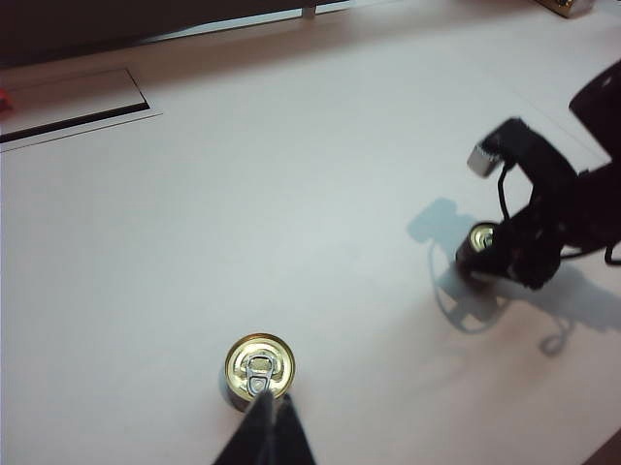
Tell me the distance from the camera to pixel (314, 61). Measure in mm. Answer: 678 mm
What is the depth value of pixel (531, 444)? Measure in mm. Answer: 369 mm
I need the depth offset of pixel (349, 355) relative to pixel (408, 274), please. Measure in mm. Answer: -62 mm
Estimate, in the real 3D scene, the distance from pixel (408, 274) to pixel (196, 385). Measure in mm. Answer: 231 mm
